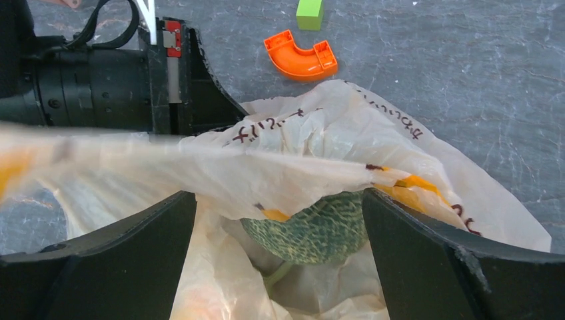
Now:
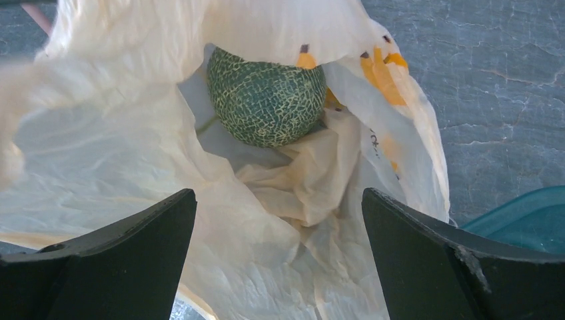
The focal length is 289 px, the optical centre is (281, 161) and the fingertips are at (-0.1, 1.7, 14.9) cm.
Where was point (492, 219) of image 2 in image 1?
out of view
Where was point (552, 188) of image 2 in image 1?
out of view
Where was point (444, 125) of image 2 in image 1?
[536, 197]
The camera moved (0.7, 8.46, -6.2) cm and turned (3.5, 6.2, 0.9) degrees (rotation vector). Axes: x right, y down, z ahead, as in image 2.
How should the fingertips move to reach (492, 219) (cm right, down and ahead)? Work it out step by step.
Same point in image 1: out of view, so can't triangulate
Depth ~ 21.7 cm
Right of the camera ~ 16.1 cm
Down from the camera ~ 4.4 cm
From the fingertips = (right, down, depth) - fingertips = (16.1, 4.4, 21.7) - (-0.1, 1.7, 14.9) = (16.2, 2.7, 6.8) cm
If I closed now, would that point be between the fingertips? no
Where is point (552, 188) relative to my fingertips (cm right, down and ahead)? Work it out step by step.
Same point in image 1: out of view, so can't triangulate
Depth ~ 22.0 cm
Right of the camera ~ 20.9 cm
Down from the camera ~ 2.1 cm
From the fingertips = (right, down, depth) - fingertips = (20.9, 2.1, 22.0) - (-0.1, 1.7, 14.9) = (21.0, 0.4, 7.1) cm
If I closed now, would that point be between the fingertips? no
